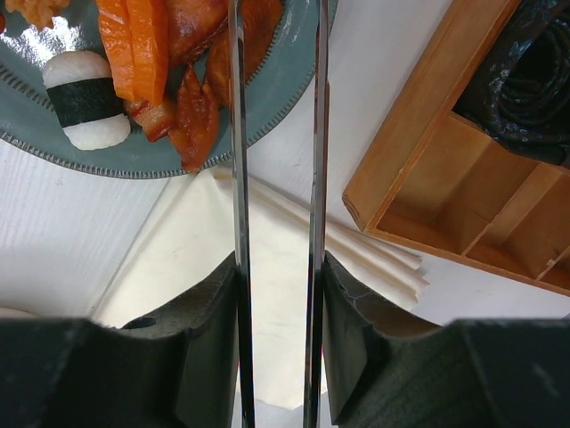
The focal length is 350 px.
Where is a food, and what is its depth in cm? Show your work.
Pixel: (77, 82)
Edges: (55, 111), (113, 90)
Apparent size = √((113 - 55)² + (111 - 90)²) = 62 px
Physical size ≈ 3.0 cm
Distance from the camera = focal length × physical size / apparent size = 350 × 3.0 / 62 = 16.9 cm
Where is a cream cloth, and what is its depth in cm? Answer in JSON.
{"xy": [184, 240], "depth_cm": 24.7}
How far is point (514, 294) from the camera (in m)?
0.37
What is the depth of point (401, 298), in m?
0.30
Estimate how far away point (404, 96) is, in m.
0.23
